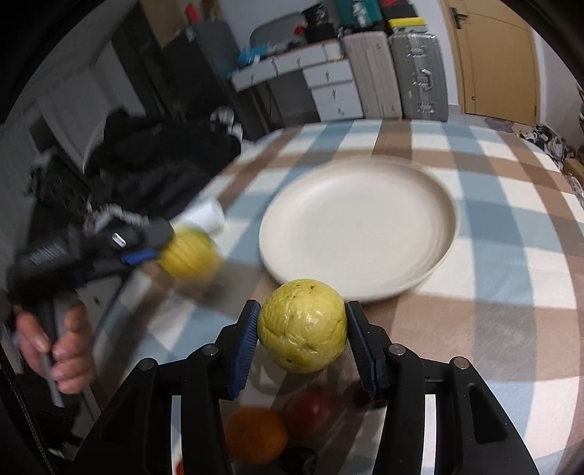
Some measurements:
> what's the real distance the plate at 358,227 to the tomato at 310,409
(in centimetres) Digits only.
18.5
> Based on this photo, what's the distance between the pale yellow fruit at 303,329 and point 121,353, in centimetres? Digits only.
31.6
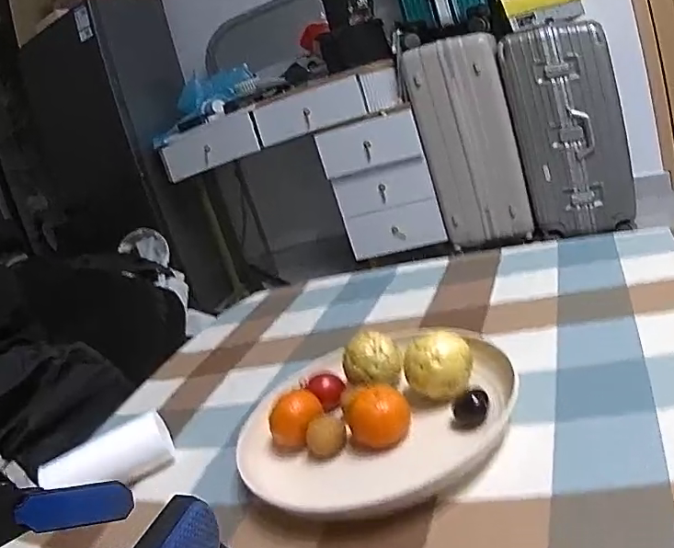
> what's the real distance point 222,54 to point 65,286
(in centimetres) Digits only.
184.8
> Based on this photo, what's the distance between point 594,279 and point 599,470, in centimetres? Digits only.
27.6
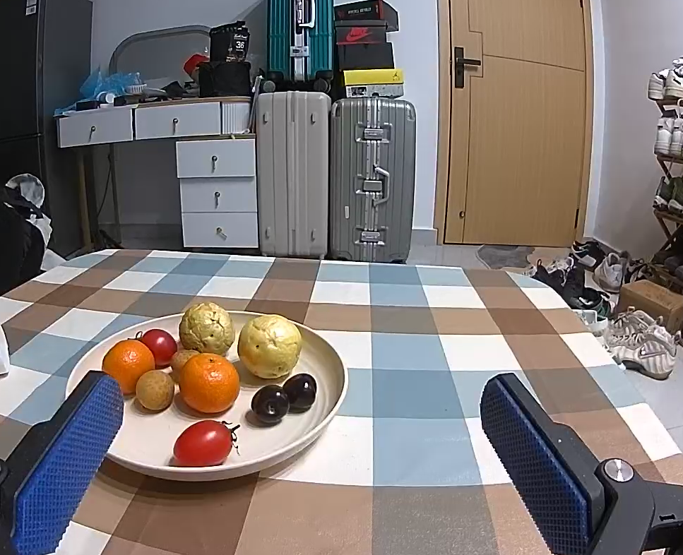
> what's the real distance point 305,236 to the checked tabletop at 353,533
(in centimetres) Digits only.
180.1
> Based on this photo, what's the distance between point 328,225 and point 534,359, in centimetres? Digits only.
166.0
